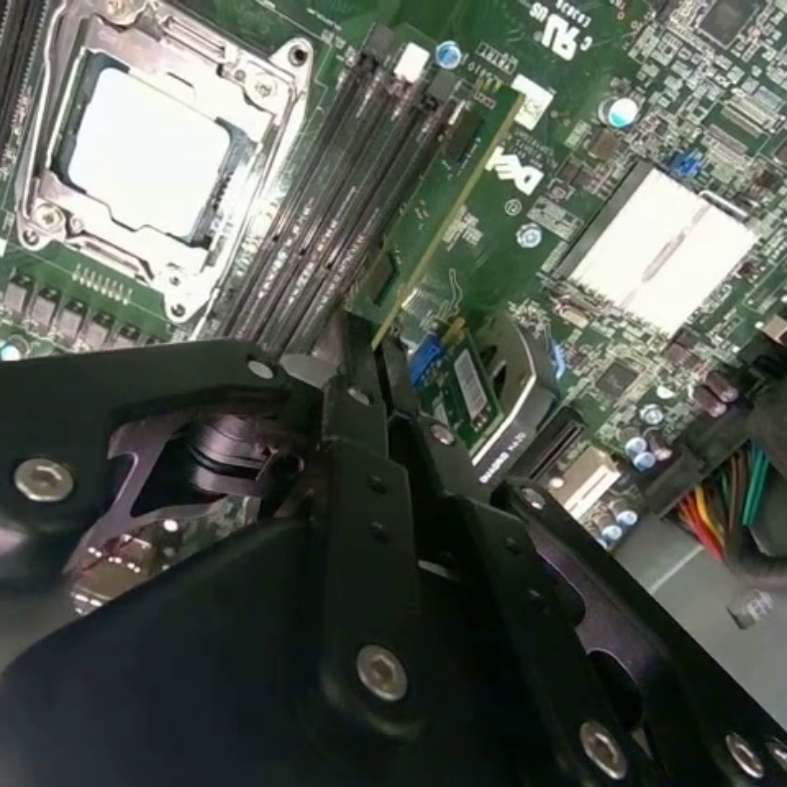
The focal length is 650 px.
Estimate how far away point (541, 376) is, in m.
0.173
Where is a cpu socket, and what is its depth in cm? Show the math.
Position in the image: (154, 148)
Edge pixels: (29, 126), (267, 188)
Size in pixels = sqrt((267 - 29)**2 + (188 - 126)**2) = 246 px
Physical size ~ 7.8 cm
Distance = focal length * physical size / size in pixels = 650 * 7.8 / 246 = 20.6 cm
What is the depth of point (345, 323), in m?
0.158
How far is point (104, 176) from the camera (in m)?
0.207
